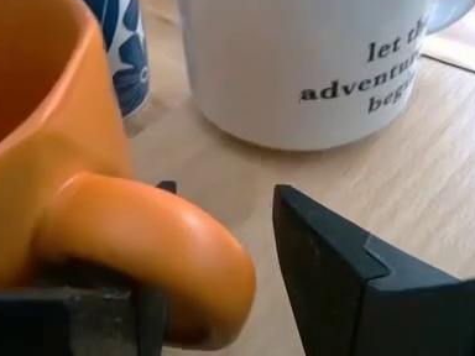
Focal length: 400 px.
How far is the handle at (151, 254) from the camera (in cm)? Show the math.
Actual size ≈ 3.5 cm
Endpoints: (59, 192), (247, 318)
Apparent size = sqrt((247 - 59)^2 + (318 - 192)^2) = 226 px
Distance = focal length * actual size / apparent size = 400 * 3.5 / 226 = 6.2 cm
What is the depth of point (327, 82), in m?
0.137
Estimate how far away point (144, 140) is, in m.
0.192
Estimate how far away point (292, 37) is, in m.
0.127
